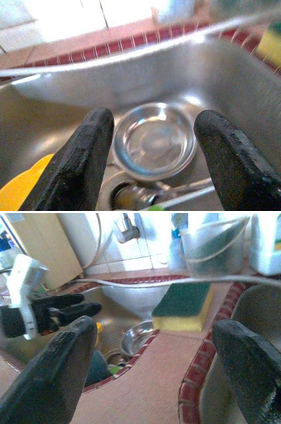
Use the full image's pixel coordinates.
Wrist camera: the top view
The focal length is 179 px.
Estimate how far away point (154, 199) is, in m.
0.247
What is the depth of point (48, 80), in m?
0.266
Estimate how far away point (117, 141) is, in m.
0.309
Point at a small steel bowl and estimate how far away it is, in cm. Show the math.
Location: (154, 140)
Edge pixels: (145, 103), (161, 178)
Apparent size = sqrt((161 - 145)**2 + (178 - 103)**2) = 77 px
True size ~ 13.3 cm
Depth = focal length * true size / apparent size = 179 * 13.3 / 77 = 30.9 cm
